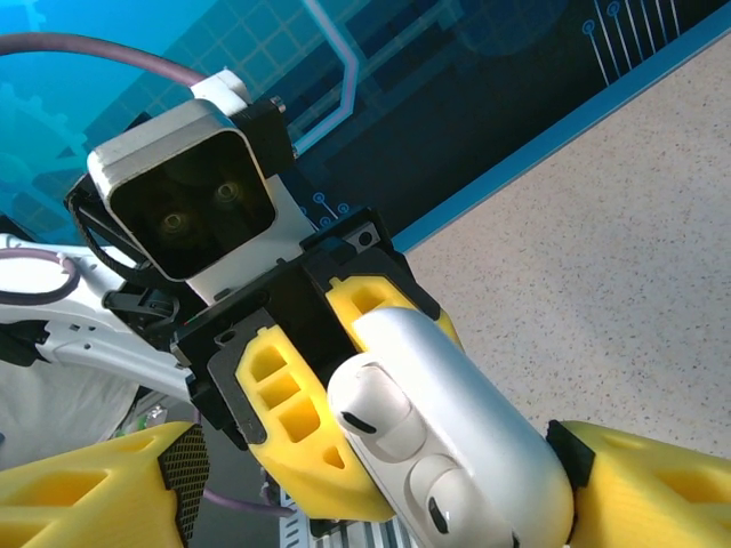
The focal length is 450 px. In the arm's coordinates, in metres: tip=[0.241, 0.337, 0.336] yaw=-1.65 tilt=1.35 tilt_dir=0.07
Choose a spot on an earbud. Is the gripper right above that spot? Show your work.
Earbud: at (369, 405)
Going straight down, the gripper lands at: (389, 456)
Error right in the picture ≈ -0.001 m
Error up in the picture ≈ 0.009 m
Picture right, in the arm's axes = (cos(yaw), sin(yaw)) = (cos(-1.65), sin(-1.65)) = (-0.079, -0.997)
Picture up, in the arm's axes = (-sin(yaw), cos(yaw)) = (0.997, -0.079)
Move = error right × picture right + error up × picture up = -0.001 × (-0.079, -0.997) + 0.009 × (0.997, -0.079) = (0.009, 0.000) m
Target = tip + move = (0.241, 0.337) + (0.009, 0.000) = (0.250, 0.337) m
Distance to move = √(0.009² + 0.000²) = 0.009 m
Lined up (within 0.02 m)? 0.009 < 0.02, so yes
